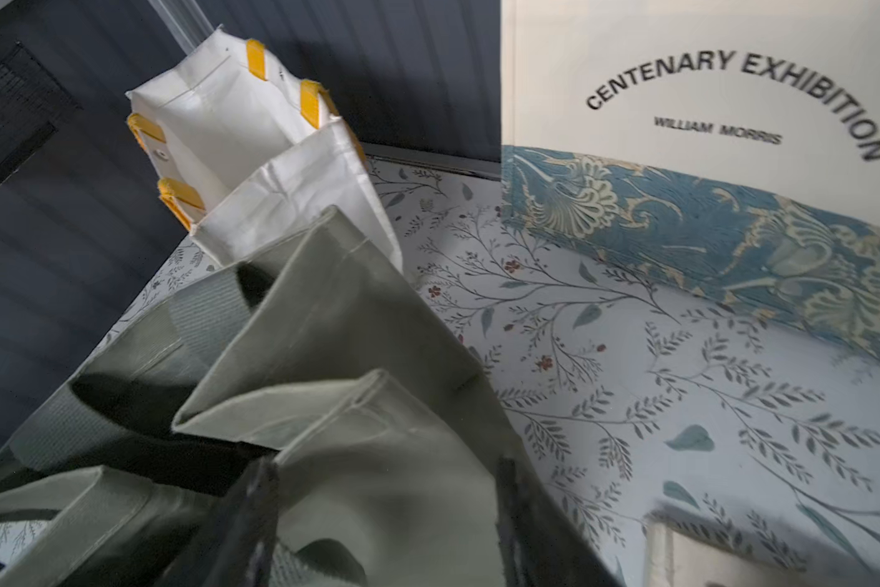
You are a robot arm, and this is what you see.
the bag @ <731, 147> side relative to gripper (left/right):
right
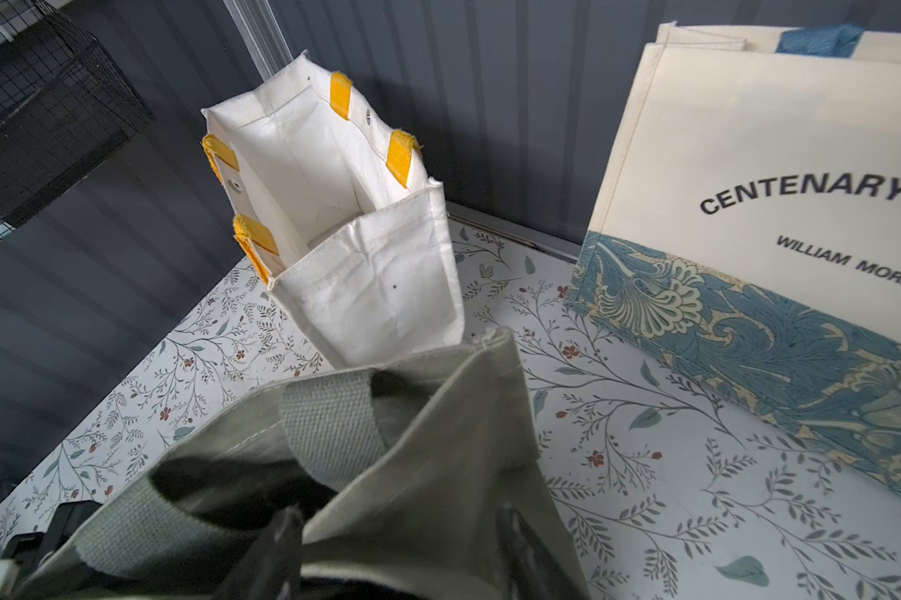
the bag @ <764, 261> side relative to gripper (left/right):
right
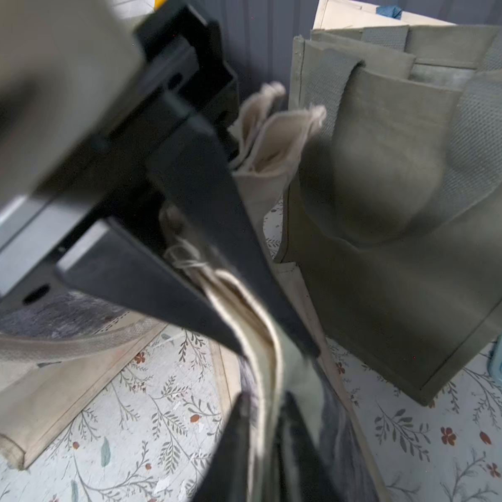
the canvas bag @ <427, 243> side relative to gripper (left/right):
right
